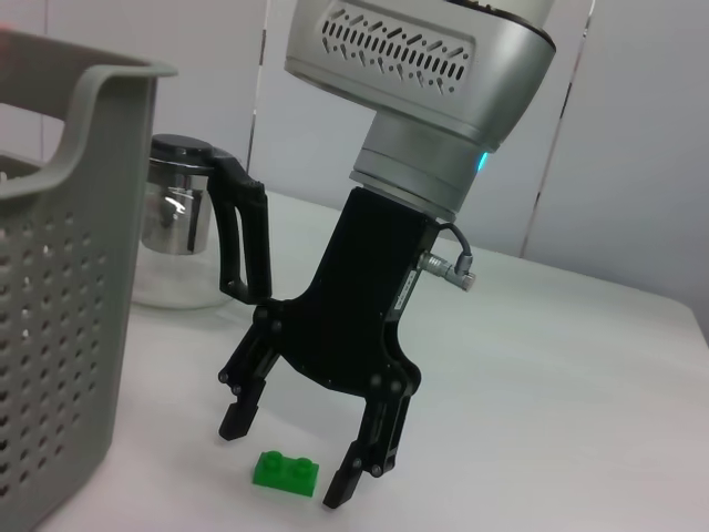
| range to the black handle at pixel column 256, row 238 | 48.6 cm |
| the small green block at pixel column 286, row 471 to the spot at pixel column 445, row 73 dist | 20.9 cm |
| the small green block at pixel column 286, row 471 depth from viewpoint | 34.5 cm |
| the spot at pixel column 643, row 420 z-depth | 49.3 cm |
